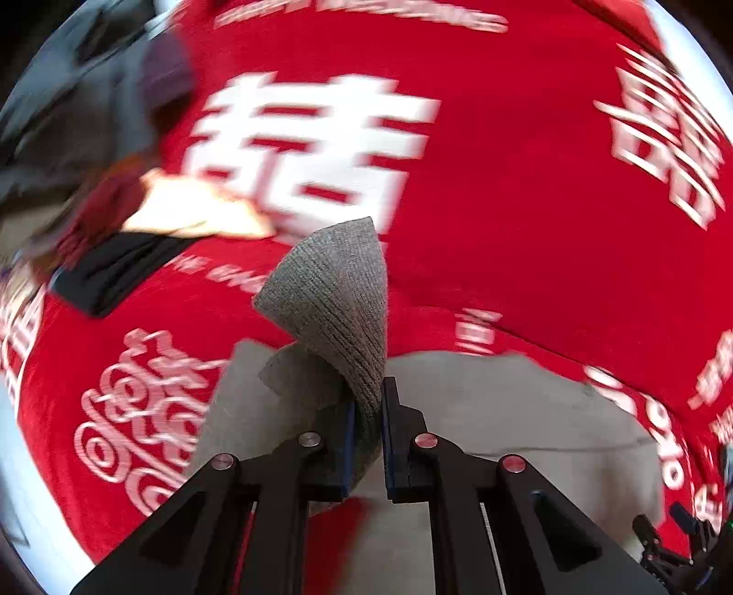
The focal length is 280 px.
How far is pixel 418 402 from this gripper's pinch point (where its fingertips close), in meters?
0.155

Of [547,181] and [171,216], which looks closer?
[547,181]

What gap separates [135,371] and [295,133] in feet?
1.102

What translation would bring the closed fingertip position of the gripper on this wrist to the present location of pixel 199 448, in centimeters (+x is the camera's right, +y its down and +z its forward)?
(-14.2, 8.1, 5.7)

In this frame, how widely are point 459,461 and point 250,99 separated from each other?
0.451 meters

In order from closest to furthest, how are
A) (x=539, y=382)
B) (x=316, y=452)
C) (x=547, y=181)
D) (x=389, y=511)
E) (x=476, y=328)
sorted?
(x=316, y=452) < (x=389, y=511) < (x=547, y=181) < (x=539, y=382) < (x=476, y=328)

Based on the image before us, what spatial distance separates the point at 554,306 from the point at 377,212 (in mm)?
246

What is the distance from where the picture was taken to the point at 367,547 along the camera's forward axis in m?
0.157

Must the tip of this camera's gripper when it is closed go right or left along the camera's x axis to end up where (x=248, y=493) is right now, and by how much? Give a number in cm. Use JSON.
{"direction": "left", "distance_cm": 3.2}

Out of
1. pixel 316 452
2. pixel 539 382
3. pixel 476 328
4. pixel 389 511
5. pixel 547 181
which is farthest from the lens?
pixel 476 328

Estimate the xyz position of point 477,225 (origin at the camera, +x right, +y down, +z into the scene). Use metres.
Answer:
(0.127, -0.099, 0.297)

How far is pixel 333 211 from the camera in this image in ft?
1.103

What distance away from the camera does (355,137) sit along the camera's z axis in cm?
29.1

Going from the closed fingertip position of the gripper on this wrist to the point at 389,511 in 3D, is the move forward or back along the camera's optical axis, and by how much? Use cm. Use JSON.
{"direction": "forward", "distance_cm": 4.8}

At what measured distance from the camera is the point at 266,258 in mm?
365

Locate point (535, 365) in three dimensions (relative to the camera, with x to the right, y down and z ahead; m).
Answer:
(0.225, 0.072, 0.325)

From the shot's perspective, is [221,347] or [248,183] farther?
[248,183]

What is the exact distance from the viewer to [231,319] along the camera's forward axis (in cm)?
28.3

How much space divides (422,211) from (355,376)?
265 millimetres

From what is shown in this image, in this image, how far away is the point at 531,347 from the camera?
13.45 inches

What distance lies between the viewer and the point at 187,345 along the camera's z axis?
24.8 cm

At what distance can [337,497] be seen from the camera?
64 millimetres

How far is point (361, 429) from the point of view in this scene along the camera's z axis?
103 millimetres

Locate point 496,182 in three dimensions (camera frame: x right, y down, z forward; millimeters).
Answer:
(146, -146, 272)

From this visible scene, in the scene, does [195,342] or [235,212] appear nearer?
[195,342]

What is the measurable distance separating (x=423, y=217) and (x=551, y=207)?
155mm

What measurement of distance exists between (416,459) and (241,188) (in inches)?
15.50
